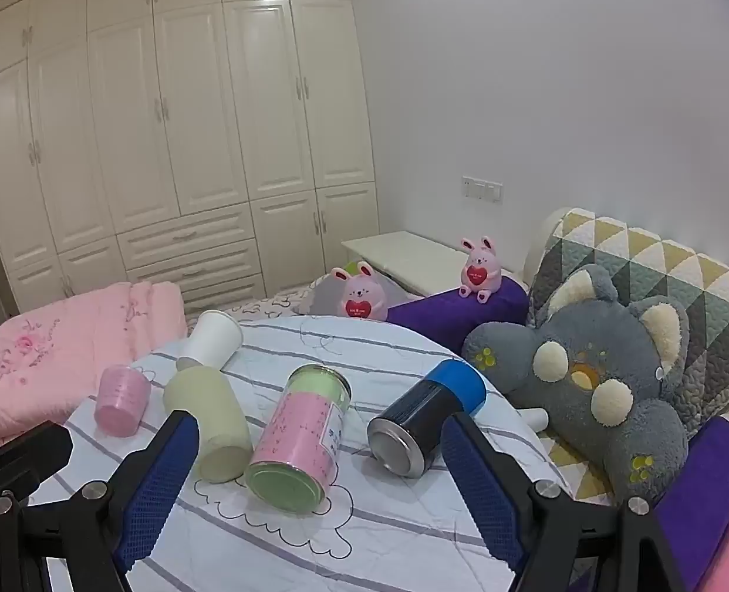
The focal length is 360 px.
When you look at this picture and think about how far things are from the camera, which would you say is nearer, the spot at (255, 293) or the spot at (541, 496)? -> spot at (541, 496)
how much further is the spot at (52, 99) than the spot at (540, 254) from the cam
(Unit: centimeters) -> 24.5
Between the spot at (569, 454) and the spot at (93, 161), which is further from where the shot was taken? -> spot at (93, 161)
